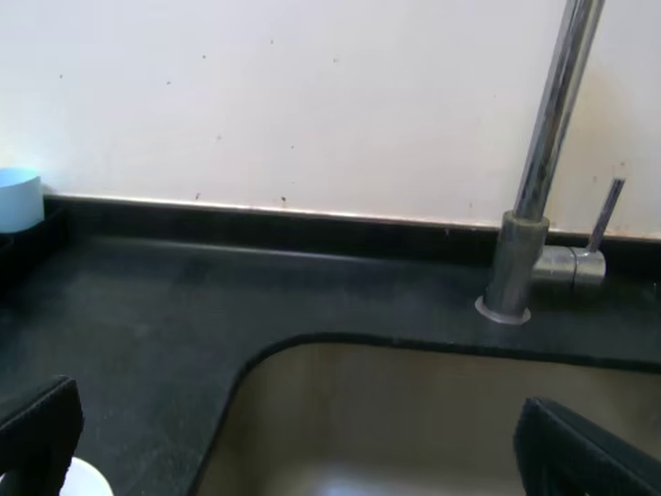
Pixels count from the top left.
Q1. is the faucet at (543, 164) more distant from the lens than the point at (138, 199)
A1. no

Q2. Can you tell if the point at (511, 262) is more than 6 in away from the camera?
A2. yes

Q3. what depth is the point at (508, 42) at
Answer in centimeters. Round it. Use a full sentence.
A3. The point at (508, 42) has a depth from the camera of 41 cm.

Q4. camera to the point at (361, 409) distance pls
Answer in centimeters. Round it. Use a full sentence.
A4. The point at (361, 409) appears at a camera distance of 32 cm.

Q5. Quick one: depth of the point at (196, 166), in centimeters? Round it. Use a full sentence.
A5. The range from the camera to the point at (196, 166) is 48 cm.

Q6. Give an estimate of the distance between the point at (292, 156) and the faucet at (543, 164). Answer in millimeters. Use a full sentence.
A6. The point at (292, 156) and the faucet at (543, 164) are 231 mm apart.

